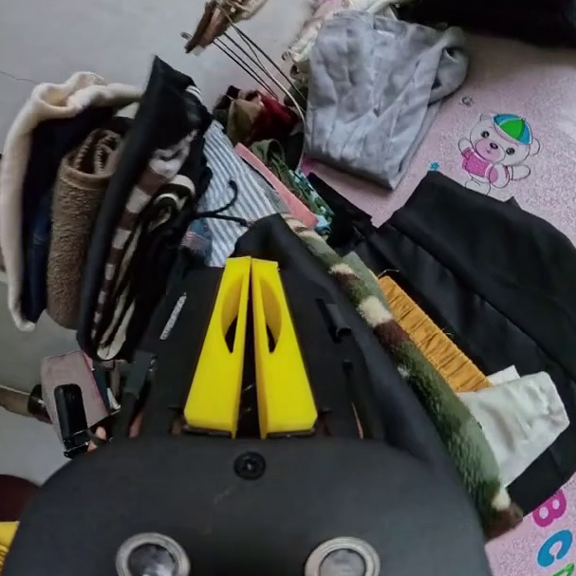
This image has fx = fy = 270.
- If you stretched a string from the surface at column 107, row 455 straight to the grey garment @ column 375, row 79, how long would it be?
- 23.1in
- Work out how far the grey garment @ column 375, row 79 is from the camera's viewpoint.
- 15.5in
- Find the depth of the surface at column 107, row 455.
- 1.6in
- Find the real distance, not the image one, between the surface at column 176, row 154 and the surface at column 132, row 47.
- 40.7in
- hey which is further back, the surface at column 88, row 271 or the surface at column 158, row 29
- the surface at column 158, row 29
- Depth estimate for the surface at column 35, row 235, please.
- 9.2in
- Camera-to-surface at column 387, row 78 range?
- 14.8in
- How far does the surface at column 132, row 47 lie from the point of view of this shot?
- 25.9in
